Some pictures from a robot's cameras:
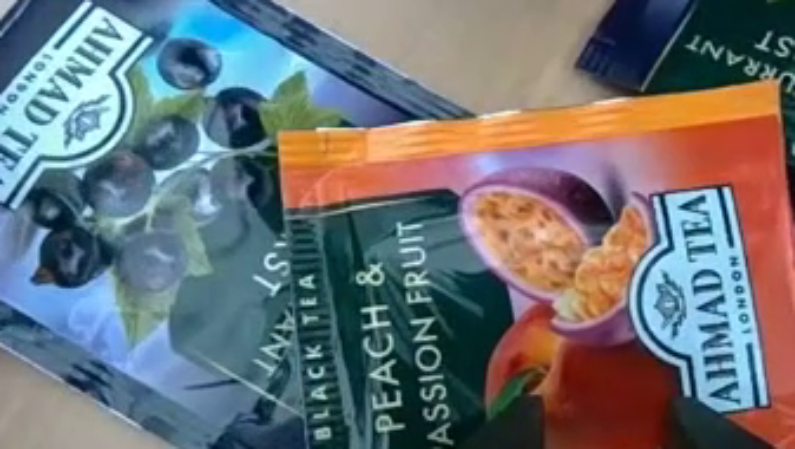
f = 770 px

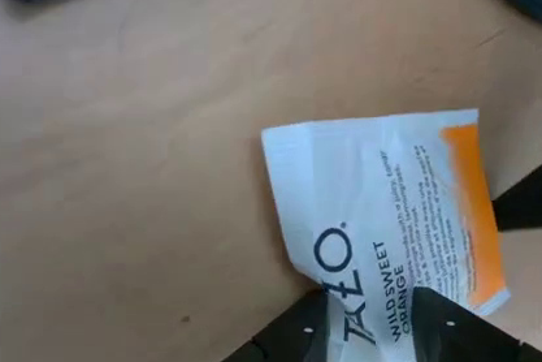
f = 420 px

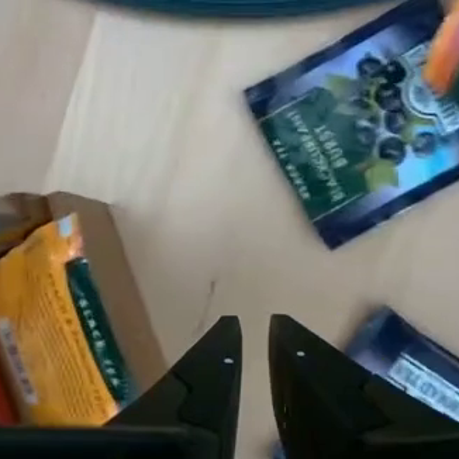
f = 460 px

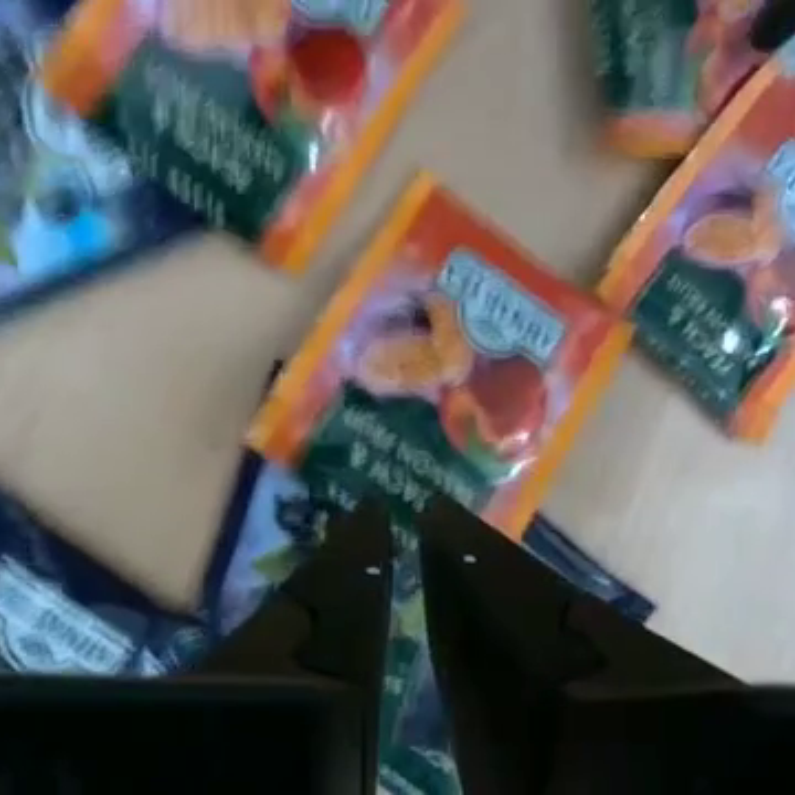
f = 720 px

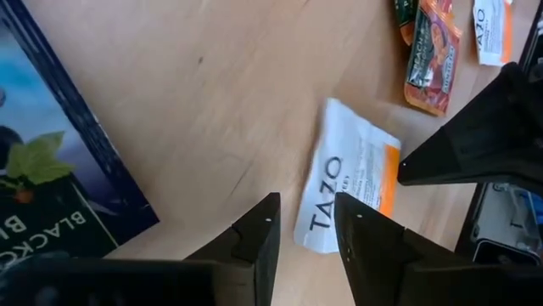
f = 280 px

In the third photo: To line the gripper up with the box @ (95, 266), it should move 4.1 centimetres to the left and 0.8 centimetres up.
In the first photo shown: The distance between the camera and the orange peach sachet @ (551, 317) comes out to 10.4 centimetres.
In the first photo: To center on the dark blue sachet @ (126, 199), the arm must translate left.
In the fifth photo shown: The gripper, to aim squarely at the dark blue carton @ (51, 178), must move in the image up.
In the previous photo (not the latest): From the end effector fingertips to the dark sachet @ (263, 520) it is 5.6 centimetres.
